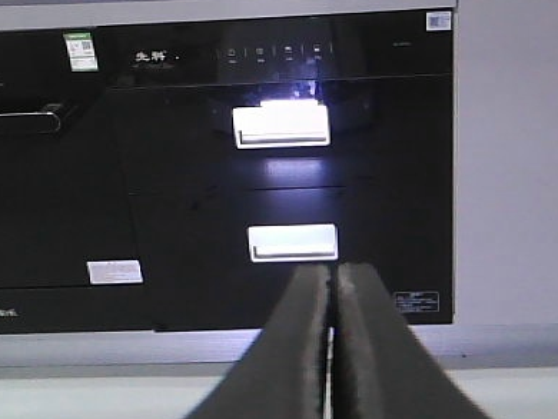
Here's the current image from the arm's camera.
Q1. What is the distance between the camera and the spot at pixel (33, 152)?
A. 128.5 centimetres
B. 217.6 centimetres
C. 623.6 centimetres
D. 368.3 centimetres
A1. A

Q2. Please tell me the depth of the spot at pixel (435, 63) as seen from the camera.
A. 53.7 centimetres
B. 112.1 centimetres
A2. B

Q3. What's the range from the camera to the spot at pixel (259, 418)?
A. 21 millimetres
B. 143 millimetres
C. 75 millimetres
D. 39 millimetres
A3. C

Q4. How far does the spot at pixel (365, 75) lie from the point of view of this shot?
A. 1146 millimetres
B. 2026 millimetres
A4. A

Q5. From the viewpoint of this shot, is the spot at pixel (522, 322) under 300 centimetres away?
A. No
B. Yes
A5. B

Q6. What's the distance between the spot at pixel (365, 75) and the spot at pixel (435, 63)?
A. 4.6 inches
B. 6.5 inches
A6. A

